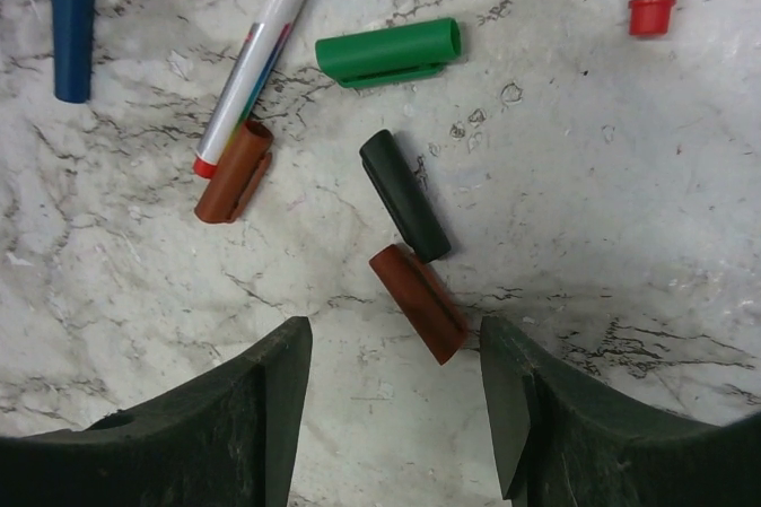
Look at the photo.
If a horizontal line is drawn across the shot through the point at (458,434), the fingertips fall above it.
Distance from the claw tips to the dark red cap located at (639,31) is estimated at 10.1 centimeters.
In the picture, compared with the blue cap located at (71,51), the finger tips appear lower.
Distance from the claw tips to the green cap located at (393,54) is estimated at 7.9 centimeters.
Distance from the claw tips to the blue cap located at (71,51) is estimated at 16.3 centimeters.
